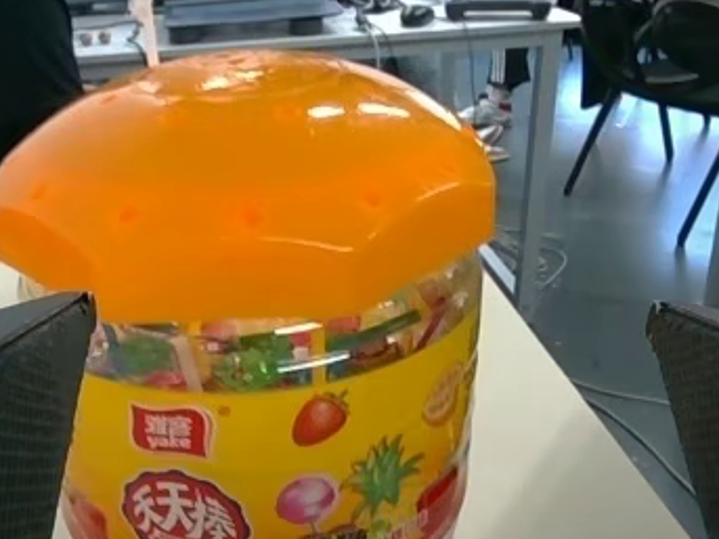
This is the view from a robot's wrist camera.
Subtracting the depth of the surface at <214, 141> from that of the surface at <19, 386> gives -118 mm.
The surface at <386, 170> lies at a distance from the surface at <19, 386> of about 130 mm.
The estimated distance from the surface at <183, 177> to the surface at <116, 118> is 34 mm.
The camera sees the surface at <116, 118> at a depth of 207 mm.
